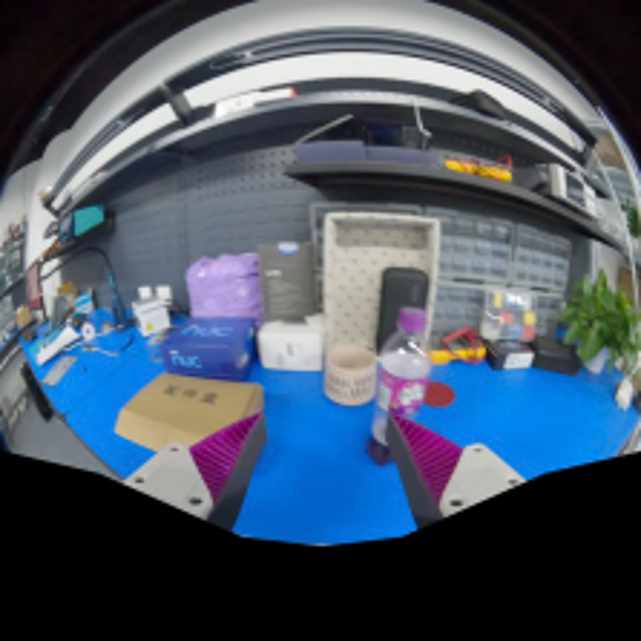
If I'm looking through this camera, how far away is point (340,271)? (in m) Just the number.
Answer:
0.634
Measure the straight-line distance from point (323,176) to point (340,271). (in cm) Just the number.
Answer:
25.0
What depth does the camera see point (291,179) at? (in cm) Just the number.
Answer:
73.2
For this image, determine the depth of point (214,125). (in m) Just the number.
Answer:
0.515
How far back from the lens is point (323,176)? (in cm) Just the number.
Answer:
55.2
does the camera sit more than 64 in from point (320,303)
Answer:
No
